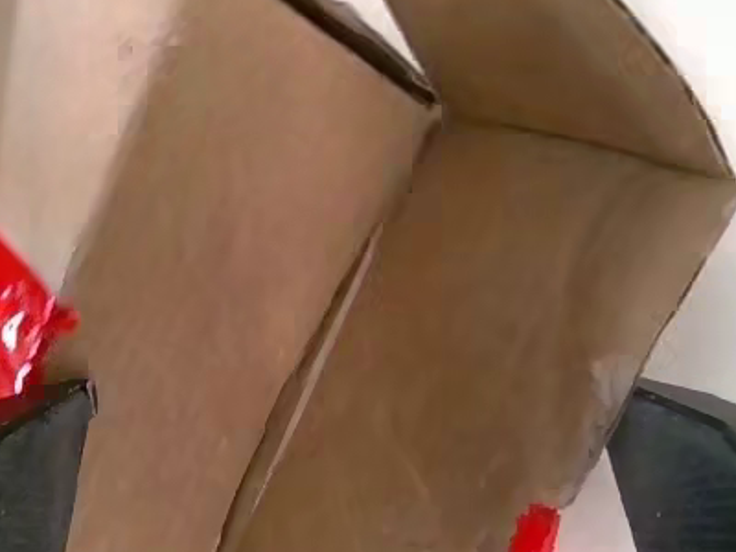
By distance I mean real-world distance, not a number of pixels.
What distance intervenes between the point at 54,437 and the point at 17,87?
0.182ft

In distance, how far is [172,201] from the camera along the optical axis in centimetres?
10.0

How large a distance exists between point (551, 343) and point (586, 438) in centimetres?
1.4

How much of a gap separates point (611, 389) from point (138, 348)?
6.6cm

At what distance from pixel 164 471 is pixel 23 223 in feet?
0.15

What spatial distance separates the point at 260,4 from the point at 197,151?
2.1 centimetres

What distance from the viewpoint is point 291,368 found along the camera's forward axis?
134 mm

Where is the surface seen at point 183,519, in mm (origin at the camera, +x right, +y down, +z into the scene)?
(-33, 44, 125)

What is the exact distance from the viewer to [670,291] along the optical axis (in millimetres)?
93

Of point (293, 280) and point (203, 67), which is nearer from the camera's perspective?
point (203, 67)

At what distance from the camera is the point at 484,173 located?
12.4 cm

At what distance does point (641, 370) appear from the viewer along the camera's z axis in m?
0.09

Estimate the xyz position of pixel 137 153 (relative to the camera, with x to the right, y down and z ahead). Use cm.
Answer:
(-3.0, -1.6, 9.3)

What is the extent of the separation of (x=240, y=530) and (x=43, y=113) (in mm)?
84

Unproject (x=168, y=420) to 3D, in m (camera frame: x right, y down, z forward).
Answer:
(-0.032, 0.023, 0.115)

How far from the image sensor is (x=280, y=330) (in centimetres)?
12.8

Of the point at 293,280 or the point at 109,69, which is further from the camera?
the point at 293,280

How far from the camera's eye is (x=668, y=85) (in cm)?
9.0

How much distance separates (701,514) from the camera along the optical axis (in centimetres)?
7.7

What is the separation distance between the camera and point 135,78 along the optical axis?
0.298ft
